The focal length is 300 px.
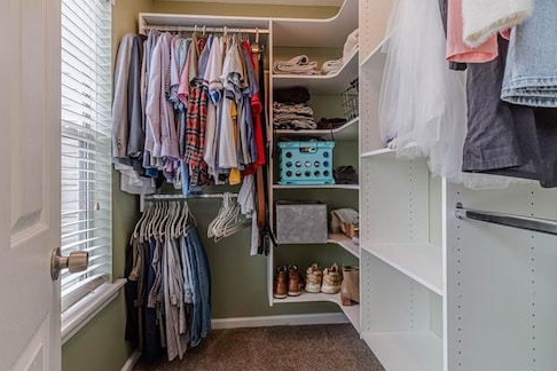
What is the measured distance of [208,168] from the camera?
1675 mm

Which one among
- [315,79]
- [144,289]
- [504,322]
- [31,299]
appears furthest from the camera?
[315,79]

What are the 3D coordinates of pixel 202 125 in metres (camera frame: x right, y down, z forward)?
(-0.42, -0.33, 1.62)

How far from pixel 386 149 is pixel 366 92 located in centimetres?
46

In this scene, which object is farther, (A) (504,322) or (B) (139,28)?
(B) (139,28)

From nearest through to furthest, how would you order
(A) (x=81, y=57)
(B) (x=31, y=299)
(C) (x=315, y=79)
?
(B) (x=31, y=299), (A) (x=81, y=57), (C) (x=315, y=79)

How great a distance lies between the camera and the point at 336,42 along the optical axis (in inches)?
91.0

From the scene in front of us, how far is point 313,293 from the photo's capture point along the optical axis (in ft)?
6.70

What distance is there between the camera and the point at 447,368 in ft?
2.89

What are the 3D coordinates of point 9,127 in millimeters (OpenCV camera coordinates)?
(-426, -92, 464)

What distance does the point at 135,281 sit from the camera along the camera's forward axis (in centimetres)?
170

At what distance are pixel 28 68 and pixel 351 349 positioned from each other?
6.99 ft

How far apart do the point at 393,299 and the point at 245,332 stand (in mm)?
1124

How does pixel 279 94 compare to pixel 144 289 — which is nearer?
pixel 144 289

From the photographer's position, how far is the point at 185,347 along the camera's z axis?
5.84 ft

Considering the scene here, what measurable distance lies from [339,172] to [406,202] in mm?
663

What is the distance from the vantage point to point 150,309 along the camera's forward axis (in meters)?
1.71

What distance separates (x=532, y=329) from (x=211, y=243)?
1.82 meters

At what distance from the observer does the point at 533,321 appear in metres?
0.93

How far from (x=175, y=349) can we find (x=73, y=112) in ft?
4.51

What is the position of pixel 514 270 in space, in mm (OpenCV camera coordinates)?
(694, 252, 918)

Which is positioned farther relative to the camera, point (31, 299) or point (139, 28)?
point (139, 28)

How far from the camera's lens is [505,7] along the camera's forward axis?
0.52 m
